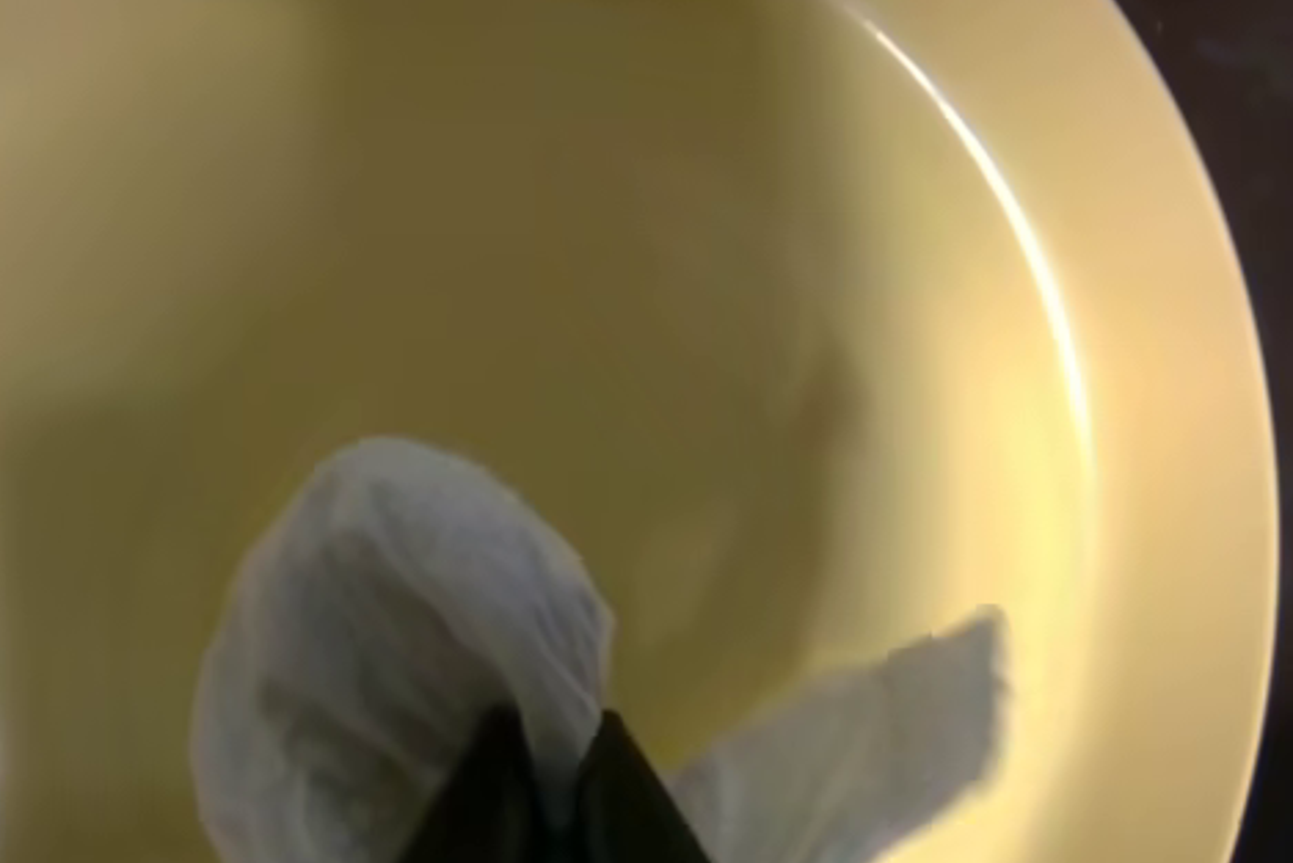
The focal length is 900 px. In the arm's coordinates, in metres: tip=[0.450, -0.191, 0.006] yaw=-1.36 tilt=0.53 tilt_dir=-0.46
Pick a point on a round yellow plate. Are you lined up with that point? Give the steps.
Round yellow plate: pixel (1032, 301)
Spot straight below the gripper: (498, 718)
Gap right in the image ≈ 0.067 m
Gap up in the image ≈ 0.051 m
Image right, in the arm's axes = (cos(yaw), sin(yaw)) = (cos(-1.36), sin(-1.36)) = (0.209, -0.978)
Image up, in the arm's axes = (-sin(yaw), cos(yaw)) = (0.978, 0.209)
Move = gap right × image right + gap up × image up = 0.067 × (0.209, -0.978) + 0.051 × (0.978, 0.209) = (0.064, -0.055) m
Target = tip + move = (0.450, -0.191) + (0.064, -0.055) = (0.514, -0.246) m
Length of the move = √(0.064² + (-0.055)²) = 0.084 m
Lined up (within 0.02 m)? 0.084 ≥ 0.02, so no
